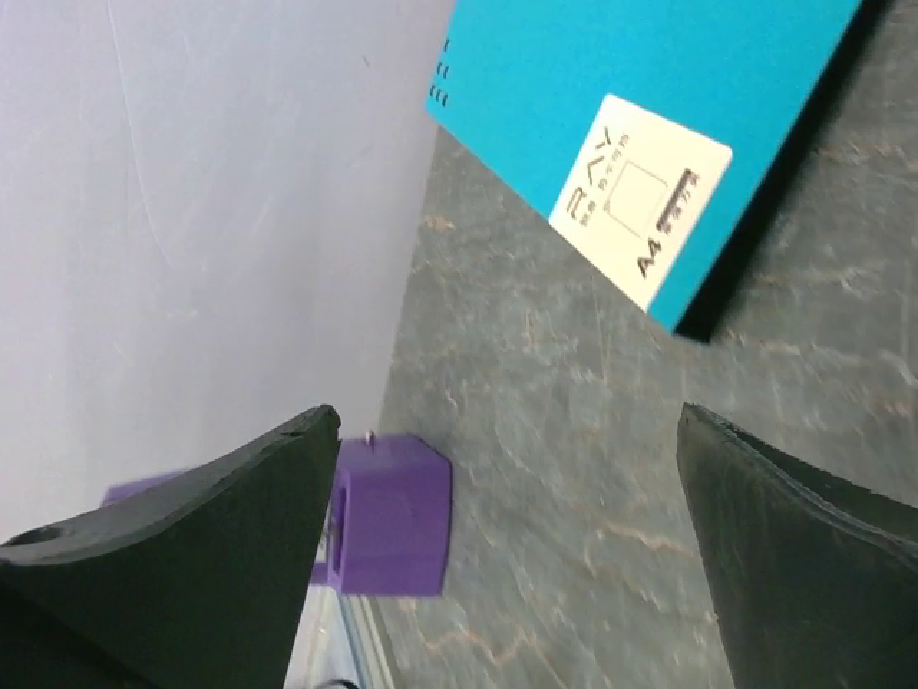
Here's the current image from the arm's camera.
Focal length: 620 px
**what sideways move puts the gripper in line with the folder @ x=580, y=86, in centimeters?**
About 3.1 centimeters right.

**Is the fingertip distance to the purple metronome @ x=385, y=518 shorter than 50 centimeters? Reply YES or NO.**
YES.

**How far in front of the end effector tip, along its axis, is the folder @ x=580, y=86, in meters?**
0.174 meters along the approach axis.

